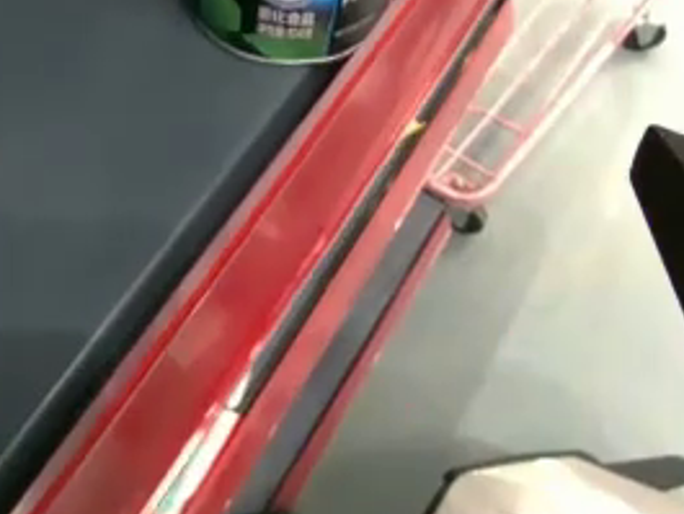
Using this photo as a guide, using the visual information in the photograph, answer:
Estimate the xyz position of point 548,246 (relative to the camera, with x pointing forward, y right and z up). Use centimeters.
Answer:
(136.0, 31.8, 1.8)

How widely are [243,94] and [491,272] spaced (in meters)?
1.103

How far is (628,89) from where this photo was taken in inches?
59.31

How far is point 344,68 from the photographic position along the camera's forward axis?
0.260 m

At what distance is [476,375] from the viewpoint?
1.254 m

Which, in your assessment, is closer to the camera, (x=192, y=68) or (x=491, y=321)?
(x=192, y=68)

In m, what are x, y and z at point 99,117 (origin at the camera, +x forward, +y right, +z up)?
(0.242, -0.072, 0.041)

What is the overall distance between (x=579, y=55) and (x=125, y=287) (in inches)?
55.07

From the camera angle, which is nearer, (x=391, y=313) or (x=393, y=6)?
(x=393, y=6)

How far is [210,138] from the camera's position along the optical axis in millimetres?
243

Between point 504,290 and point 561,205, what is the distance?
0.188 metres

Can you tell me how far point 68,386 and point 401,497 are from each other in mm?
1007

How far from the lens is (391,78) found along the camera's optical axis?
0.923ft

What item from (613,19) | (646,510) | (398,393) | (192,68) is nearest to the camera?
(192,68)

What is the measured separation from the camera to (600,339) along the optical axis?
131.6 cm

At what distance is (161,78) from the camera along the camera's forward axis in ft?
0.823

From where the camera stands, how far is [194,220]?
0.230 m

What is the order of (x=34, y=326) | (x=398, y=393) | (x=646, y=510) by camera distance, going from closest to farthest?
(x=34, y=326) → (x=646, y=510) → (x=398, y=393)

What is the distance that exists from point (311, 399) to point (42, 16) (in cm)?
88.8

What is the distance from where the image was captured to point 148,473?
0.725ft

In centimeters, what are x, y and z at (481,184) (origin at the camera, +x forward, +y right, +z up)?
(133.0, 21.2, 11.3)

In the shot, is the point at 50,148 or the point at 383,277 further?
the point at 383,277

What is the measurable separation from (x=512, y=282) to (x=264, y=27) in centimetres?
112.1
